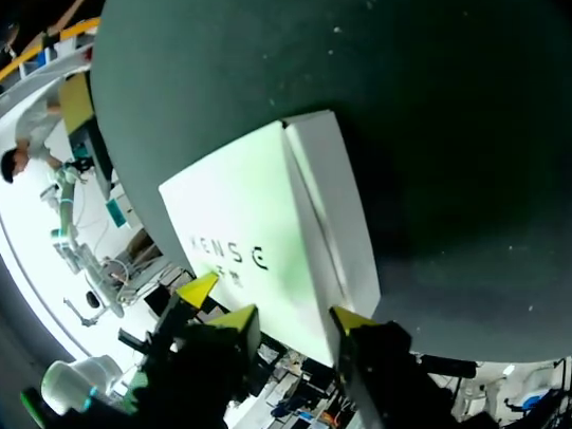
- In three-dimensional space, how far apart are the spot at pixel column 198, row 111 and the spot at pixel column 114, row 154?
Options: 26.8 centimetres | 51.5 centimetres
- 51.5 centimetres
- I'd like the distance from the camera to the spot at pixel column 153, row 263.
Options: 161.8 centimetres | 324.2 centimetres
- 161.8 centimetres
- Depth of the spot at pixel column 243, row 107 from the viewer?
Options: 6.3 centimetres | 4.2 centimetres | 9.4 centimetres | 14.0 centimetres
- 14.0 centimetres
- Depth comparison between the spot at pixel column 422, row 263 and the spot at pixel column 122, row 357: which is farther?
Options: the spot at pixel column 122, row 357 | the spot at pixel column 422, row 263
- the spot at pixel column 122, row 357
